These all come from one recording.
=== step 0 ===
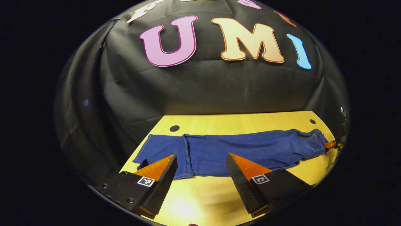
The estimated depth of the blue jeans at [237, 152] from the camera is 31 cm.
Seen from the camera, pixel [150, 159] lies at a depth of 32 cm.
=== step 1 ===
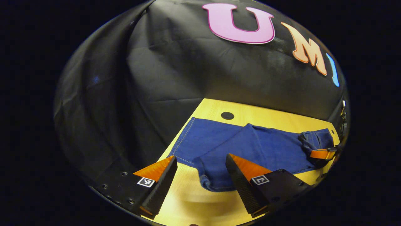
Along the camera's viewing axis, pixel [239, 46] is 30 cm out.
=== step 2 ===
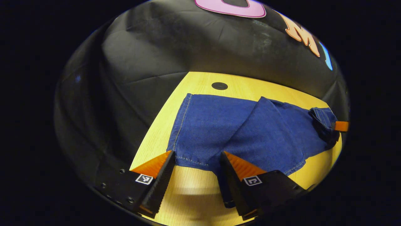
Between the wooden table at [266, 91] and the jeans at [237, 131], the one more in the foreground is the jeans.
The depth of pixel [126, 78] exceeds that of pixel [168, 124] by 19 cm.
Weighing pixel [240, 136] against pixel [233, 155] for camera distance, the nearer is pixel [233, 155].
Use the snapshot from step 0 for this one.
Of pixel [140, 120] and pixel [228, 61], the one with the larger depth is pixel [140, 120].
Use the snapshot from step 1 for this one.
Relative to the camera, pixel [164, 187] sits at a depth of 8 cm.
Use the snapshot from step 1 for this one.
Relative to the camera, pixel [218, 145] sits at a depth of 26 cm.
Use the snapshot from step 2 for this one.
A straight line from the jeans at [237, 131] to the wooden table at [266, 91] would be 26 cm long.
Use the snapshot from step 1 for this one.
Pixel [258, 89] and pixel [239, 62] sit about 17 cm from each other.
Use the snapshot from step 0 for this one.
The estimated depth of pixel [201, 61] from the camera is 40 cm.
